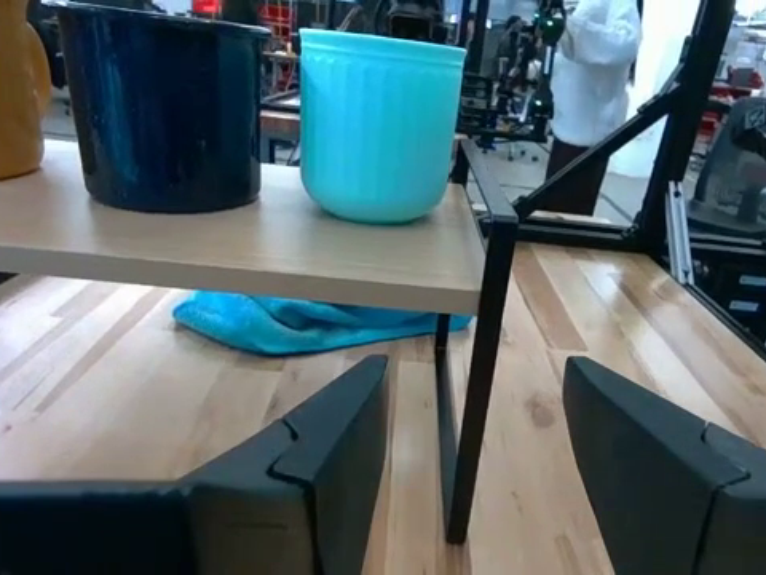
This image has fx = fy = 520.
Where along the depth axis is the blue cloth seen at x=273, y=326, counting from the camera, in cm? Just the number.
44.1
How long is a straight line from the fingertips to the handle seen at x=37, y=50, in cm? Just the number.
36.0
Distance of the black mug seen at x=165, y=80 from the lens, in cm? Just the number.
23.5
alignment move for the black mug seen at x=165, y=80, in cm? Just the number. Use signs: + is left and down.
+13.6, -6.6
My fingers vs the blue cloth seen at x=273, y=326: how far apart, left to right, in cm? Just the number. Use signs: + is left.
+15.2
